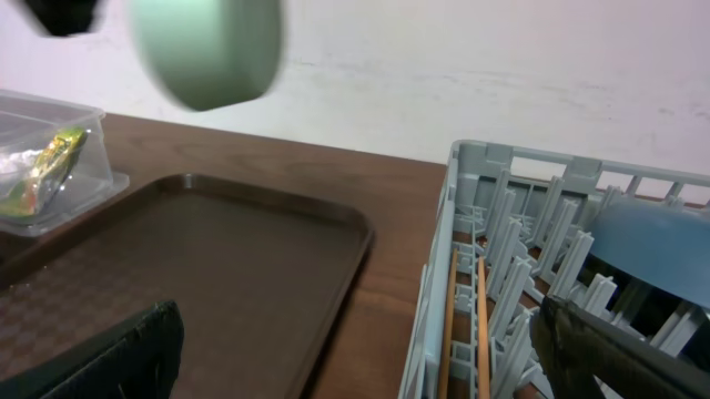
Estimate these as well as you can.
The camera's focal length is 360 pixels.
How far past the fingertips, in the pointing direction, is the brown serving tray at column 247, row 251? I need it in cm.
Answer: roughly 24.9 centimeters
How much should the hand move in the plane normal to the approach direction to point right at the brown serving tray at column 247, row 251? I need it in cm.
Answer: left by 11.1 centimeters and down by 13.7 centimeters
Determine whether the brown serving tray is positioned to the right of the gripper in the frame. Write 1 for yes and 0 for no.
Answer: 0
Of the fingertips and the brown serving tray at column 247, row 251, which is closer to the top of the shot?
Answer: the brown serving tray at column 247, row 251
